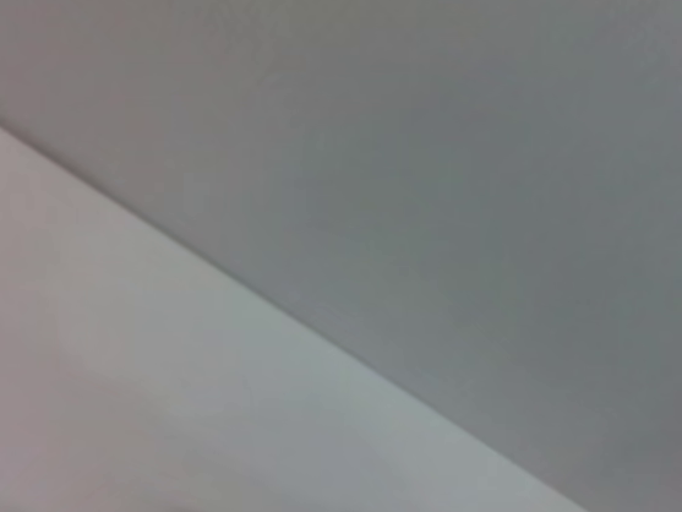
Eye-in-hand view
<question>Is point (577, 410) nearer the camera than point (232, 442) is? Yes or no?</question>
<answer>No.</answer>
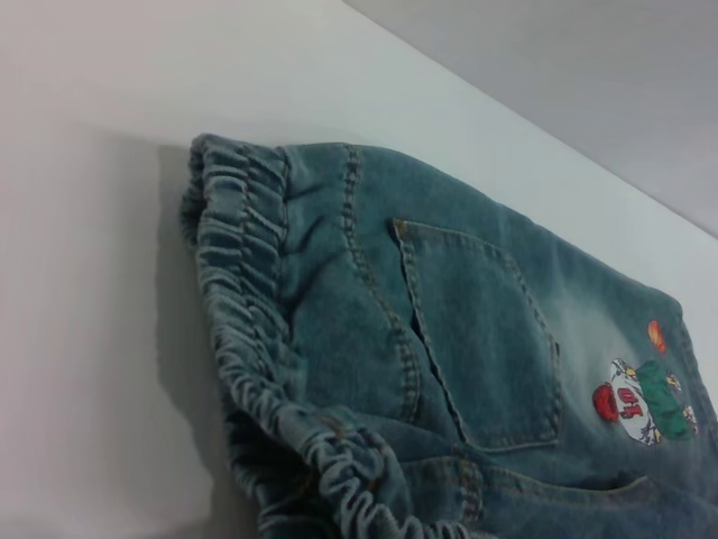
<question>Is point (490, 93) nearer the camera than point (387, 309) is? Yes or no?</question>
<answer>No.</answer>
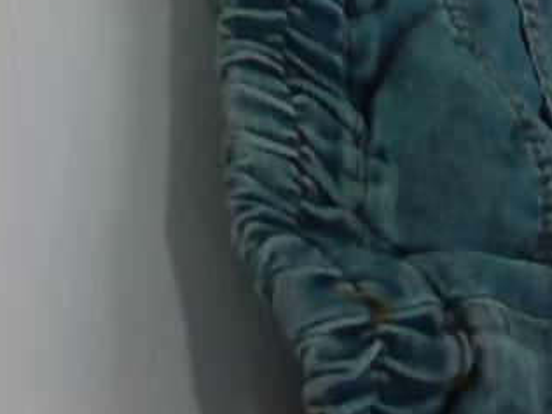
<question>Is point (425, 194) nearer the camera than point (42, 245) is? Yes or no?</question>
<answer>No.</answer>
